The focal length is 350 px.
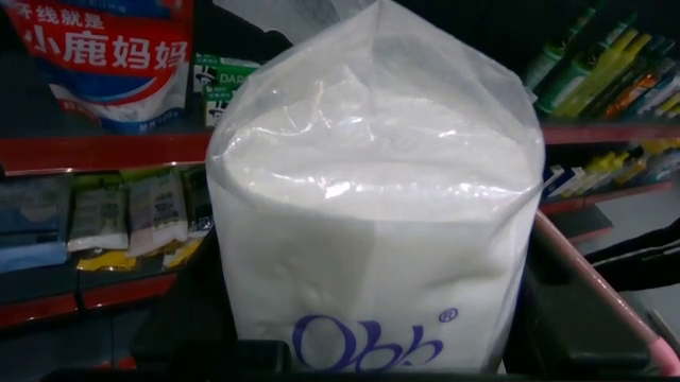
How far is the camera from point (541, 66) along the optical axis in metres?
0.679

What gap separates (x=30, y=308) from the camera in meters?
0.621

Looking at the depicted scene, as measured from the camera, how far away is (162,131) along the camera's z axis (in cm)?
39.9

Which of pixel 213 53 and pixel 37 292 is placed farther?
pixel 37 292

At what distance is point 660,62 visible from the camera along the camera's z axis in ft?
2.467

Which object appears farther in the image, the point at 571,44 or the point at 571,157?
the point at 571,157

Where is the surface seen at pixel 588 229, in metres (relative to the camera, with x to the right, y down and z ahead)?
(1.183, 0.168, 1.614)

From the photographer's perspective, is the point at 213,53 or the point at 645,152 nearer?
the point at 213,53

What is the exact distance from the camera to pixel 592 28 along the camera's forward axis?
636 mm

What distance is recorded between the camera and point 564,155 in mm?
1104

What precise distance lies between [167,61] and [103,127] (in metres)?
0.109

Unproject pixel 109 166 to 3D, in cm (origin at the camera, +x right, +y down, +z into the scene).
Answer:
(-24.8, -3.1, 39.0)

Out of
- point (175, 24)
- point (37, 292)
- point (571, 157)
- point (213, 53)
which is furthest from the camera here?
point (571, 157)

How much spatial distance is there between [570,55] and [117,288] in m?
0.982

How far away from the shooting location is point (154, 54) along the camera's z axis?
0.337 metres

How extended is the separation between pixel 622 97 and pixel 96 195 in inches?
46.41

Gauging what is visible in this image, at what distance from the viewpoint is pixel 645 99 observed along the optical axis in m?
0.865

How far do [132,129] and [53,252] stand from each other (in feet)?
1.357

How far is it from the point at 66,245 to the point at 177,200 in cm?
20.0

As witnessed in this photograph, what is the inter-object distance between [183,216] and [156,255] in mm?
95

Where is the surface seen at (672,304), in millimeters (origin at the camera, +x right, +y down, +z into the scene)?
(1645, 534, 1695)

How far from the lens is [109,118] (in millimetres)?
368

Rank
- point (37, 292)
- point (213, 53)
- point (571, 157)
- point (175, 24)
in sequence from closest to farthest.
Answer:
point (175, 24) → point (213, 53) → point (37, 292) → point (571, 157)
